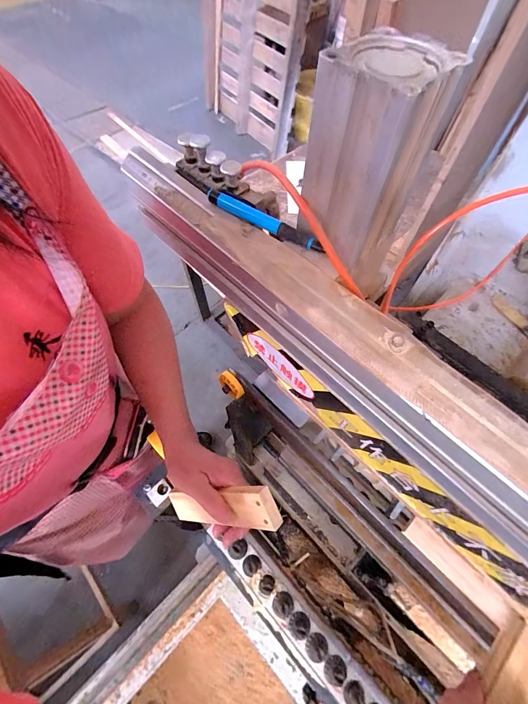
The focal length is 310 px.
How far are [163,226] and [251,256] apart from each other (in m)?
0.149

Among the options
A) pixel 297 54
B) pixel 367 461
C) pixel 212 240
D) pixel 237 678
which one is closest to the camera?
pixel 212 240

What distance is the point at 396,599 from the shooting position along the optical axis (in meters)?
0.496

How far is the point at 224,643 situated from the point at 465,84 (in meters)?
1.708

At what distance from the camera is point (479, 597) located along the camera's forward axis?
13.91 inches

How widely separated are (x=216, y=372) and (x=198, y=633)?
0.927 m

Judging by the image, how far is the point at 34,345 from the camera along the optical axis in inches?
9.47

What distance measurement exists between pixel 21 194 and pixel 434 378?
0.310 metres

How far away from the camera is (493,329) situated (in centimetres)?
66.2

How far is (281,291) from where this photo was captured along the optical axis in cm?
25.8

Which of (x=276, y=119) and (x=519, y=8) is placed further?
(x=276, y=119)

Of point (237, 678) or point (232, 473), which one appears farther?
point (237, 678)

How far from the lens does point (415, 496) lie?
0.308m

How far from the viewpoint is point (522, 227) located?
58.1cm

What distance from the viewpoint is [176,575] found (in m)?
1.098

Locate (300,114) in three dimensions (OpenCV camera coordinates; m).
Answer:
(0.198, -1.289, 1.708)

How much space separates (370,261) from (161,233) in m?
0.235

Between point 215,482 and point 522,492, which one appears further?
point 215,482

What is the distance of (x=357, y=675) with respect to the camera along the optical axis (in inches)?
16.22

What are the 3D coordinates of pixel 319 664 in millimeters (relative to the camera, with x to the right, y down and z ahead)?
(74, 415, 417)

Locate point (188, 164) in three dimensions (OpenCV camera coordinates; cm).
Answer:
(-7.4, -18.4, 30.8)

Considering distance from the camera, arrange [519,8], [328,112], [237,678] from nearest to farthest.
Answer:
[328,112] → [519,8] → [237,678]

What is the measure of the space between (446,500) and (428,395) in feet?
0.387
